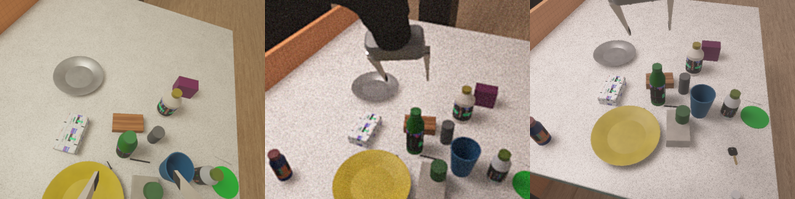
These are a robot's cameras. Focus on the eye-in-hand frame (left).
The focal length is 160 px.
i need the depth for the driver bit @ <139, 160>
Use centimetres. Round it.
The driver bit @ <139, 160> is at a depth of 48 cm.
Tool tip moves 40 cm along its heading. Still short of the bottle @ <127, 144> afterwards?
No.
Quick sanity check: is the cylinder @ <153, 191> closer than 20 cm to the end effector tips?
No.
